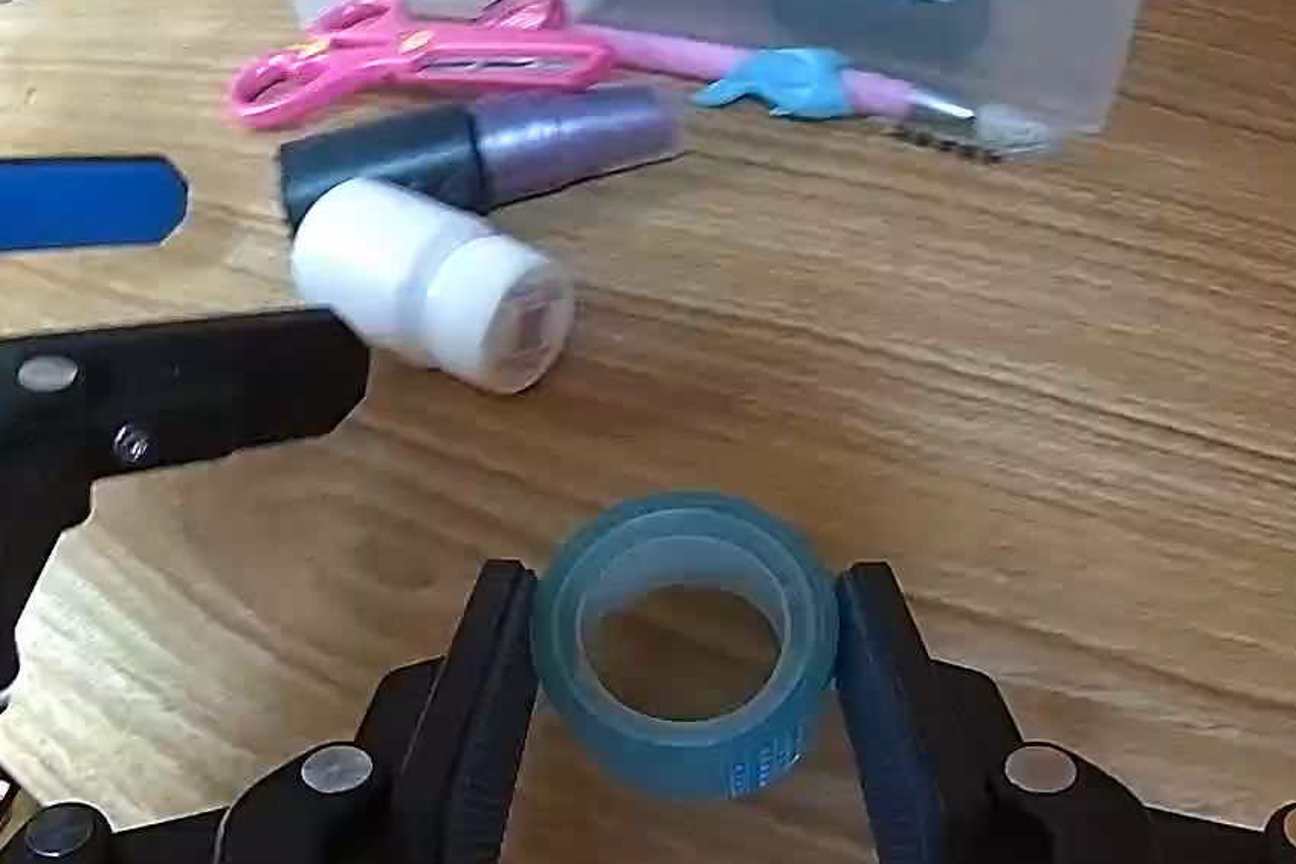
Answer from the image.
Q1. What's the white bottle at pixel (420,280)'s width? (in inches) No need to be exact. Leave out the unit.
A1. 1

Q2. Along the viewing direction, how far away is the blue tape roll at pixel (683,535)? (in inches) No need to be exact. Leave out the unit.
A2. 5

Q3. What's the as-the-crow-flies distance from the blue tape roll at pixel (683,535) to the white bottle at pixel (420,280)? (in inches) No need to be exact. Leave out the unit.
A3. 3

